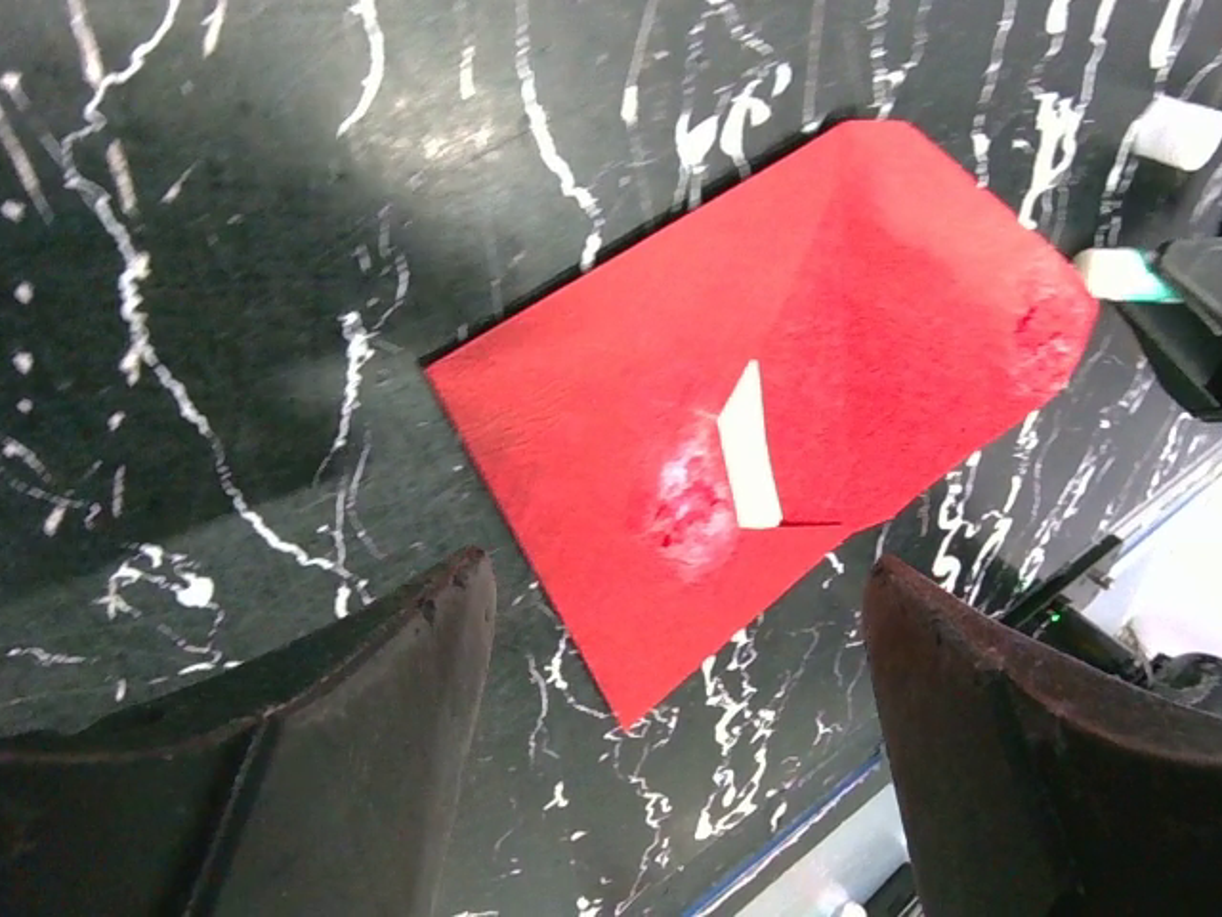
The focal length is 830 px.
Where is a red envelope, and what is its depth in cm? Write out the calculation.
Pixel: (856, 277)
Edges: (524, 548), (1045, 242)
Span in the image = √((1045 − 524)² + (548 − 242)²) = 604 px
Actual span ≈ 16.4 cm
Distance = focal length × actual span ÷ span in the image = 830 × 16.4 ÷ 604 = 22.5 cm
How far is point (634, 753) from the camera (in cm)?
30.0
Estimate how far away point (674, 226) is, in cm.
17.7
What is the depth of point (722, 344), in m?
0.205
